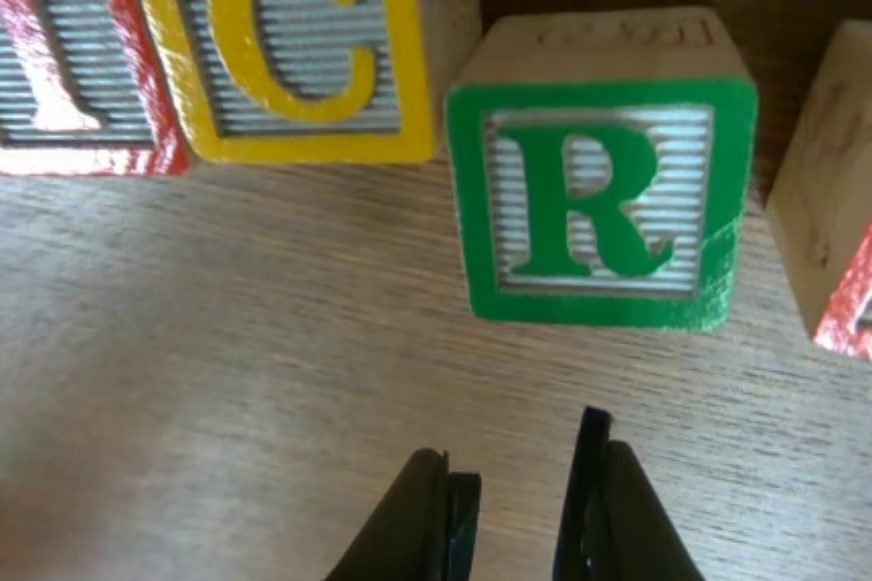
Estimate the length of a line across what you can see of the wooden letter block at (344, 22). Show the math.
Real size ~ 3.7 cm
Edges: (150, 22), (478, 22)
Apparent size = 478 - 150 = 328 px
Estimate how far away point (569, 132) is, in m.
0.064
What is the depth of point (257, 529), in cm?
17.3
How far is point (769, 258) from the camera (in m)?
0.104
